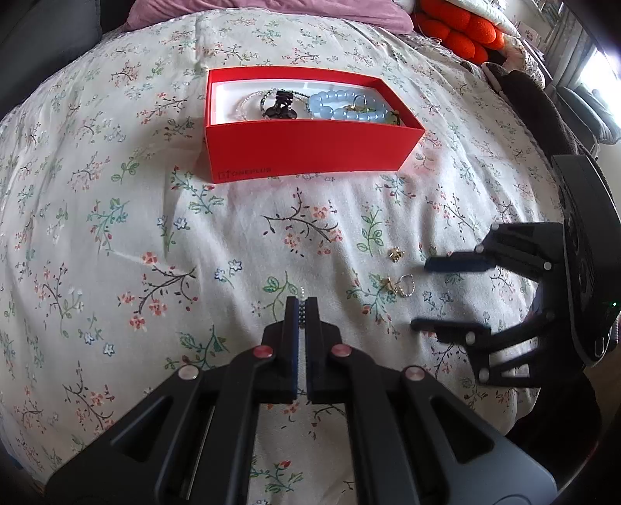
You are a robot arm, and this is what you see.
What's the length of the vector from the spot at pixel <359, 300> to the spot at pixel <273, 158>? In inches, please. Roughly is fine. The vector from the spot at pixel <359, 300> to the spot at pixel <273, 158> has a length of 5 in.
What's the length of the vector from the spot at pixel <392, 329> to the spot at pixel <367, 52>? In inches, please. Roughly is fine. The vector from the spot at pixel <392, 329> to the spot at pixel <367, 52> has a length of 17 in.
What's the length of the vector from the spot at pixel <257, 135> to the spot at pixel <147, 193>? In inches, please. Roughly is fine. The vector from the spot at pixel <257, 135> to the spot at pixel <147, 193> has a length of 4 in.
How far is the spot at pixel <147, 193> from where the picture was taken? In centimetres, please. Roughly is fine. Looking through the camera, the spot at pixel <147, 193> is about 15 cm away.
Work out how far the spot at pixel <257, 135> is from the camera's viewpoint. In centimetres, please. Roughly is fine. The camera is separated from the spot at pixel <257, 135> by 14 cm.
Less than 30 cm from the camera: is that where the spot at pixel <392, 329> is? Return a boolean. true
